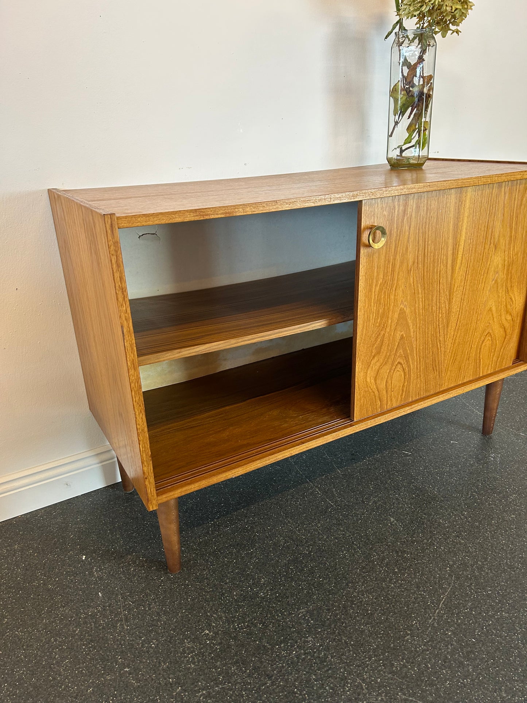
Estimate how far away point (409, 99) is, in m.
1.123
